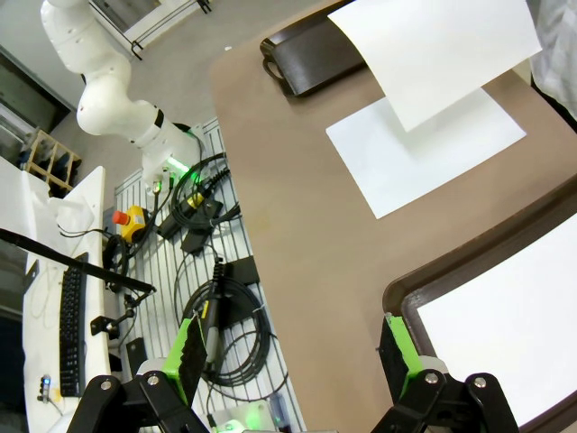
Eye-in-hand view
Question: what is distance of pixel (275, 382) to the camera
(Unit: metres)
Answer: 0.588 metres

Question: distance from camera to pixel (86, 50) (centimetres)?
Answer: 54.6 centimetres

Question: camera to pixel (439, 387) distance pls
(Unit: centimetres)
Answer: 8.1 centimetres

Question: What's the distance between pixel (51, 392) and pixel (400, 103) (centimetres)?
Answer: 120.5 centimetres

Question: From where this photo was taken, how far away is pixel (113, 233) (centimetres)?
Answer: 97.8 centimetres

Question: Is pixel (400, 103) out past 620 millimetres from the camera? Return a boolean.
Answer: false

